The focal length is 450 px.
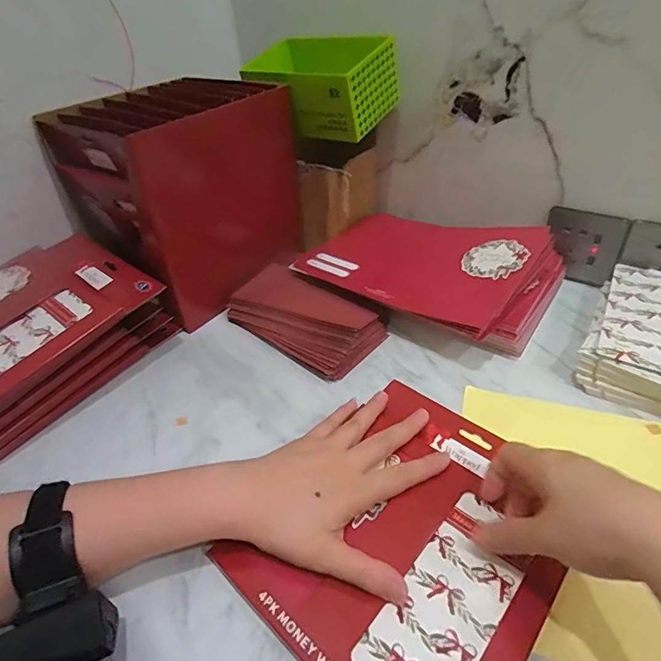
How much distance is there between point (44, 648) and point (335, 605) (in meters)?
0.18

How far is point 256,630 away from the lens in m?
0.31

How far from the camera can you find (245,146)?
0.55 meters

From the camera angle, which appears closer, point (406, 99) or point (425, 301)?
point (425, 301)

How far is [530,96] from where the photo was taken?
516 mm

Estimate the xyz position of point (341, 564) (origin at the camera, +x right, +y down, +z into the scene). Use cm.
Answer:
(0.7, 15.4, 31.2)

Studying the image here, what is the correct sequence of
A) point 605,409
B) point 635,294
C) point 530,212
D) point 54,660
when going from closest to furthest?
point 54,660
point 605,409
point 635,294
point 530,212

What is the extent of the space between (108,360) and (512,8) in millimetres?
576

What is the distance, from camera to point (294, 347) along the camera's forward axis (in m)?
0.52

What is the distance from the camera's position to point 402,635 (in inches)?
11.69

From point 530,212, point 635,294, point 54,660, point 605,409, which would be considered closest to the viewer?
point 54,660

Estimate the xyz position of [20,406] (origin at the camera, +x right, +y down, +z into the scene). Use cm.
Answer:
(-28.9, 7.0, 41.4)

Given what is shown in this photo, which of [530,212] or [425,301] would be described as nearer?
[425,301]

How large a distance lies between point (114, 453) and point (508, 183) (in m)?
0.55

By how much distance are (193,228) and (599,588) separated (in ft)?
1.70

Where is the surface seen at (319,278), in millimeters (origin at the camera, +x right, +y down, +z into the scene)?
(-14, -67, 572)

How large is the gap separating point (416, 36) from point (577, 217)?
12.02 inches

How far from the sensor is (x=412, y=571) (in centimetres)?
32.4

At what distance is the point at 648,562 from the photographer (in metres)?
0.22

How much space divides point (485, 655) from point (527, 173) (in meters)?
0.50

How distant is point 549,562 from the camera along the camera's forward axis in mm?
325

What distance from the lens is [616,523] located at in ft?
0.78
